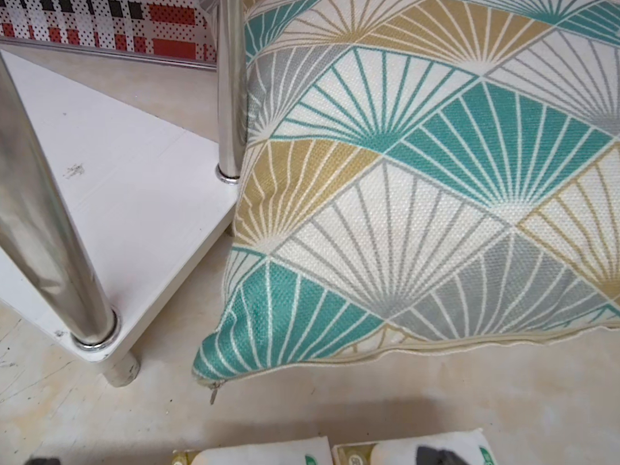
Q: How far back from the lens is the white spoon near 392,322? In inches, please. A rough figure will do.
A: Not in frame
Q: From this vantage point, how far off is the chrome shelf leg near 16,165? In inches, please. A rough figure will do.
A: About 5 inches
